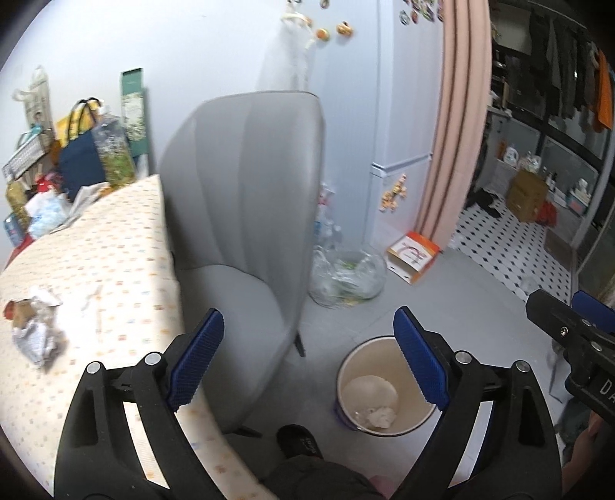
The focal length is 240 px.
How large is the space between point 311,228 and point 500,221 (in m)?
2.13

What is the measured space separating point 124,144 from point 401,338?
67.7cm

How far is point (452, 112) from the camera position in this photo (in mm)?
816

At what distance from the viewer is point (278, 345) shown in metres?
0.49

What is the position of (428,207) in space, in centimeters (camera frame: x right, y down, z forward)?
(68.6, -21.8, 120.5)

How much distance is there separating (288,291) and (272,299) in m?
0.11

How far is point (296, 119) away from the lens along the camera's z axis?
38.5 centimetres

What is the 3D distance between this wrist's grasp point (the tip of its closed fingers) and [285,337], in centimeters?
41.2

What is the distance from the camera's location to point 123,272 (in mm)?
244

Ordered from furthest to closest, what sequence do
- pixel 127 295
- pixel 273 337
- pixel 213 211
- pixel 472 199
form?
1. pixel 472 199
2. pixel 213 211
3. pixel 273 337
4. pixel 127 295

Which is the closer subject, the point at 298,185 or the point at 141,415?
the point at 141,415

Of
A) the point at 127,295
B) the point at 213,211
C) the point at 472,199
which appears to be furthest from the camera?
the point at 472,199

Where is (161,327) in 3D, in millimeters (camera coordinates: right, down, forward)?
(-148, 82, 197)

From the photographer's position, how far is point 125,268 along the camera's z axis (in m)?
0.25

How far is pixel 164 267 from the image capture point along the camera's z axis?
0.908 feet

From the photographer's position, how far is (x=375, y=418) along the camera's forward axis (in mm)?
515

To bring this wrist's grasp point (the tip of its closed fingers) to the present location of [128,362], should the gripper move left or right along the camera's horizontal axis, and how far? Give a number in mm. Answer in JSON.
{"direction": "left", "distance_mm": 170}

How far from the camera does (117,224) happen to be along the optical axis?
1.090 ft

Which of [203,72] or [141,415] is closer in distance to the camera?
[141,415]

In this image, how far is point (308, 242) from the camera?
1.345 feet

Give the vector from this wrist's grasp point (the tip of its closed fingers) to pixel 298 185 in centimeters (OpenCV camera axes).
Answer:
(-1.4, -13.4, 24.5)

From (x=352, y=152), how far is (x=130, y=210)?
0.82m

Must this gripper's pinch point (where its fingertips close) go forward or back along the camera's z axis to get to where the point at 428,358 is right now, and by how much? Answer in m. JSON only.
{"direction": "back", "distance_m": 0.059}

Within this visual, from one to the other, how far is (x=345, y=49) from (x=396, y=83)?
0.24 metres

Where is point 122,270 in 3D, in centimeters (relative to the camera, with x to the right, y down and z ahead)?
(-25.1, 3.3, 24.7)

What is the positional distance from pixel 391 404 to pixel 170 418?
0.73 m

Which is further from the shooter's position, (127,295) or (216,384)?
(216,384)
